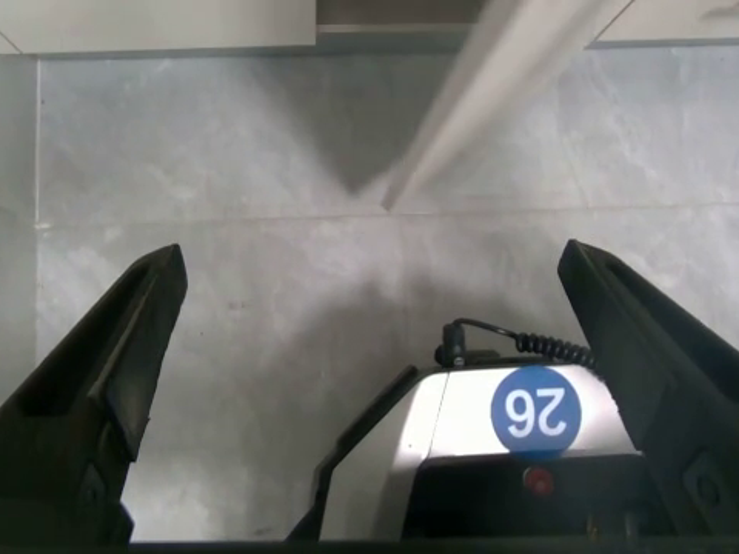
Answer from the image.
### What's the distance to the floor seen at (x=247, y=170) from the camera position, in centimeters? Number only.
80.1

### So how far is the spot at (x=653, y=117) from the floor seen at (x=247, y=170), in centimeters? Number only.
71.8

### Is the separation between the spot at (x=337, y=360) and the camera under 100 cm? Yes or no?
Yes

